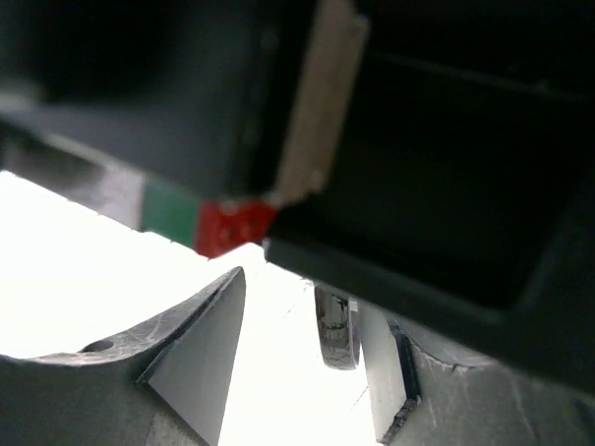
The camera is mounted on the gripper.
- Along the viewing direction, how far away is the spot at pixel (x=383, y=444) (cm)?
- Roughly 9.0 cm
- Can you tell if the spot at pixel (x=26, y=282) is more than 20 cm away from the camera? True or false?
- True
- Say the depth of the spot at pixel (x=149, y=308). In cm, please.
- Roughly 26.4 cm
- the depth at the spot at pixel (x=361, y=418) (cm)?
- Roughly 21.6 cm
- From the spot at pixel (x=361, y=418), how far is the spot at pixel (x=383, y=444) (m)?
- Roughly 0.139 m
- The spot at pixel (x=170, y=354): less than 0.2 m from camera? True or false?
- True
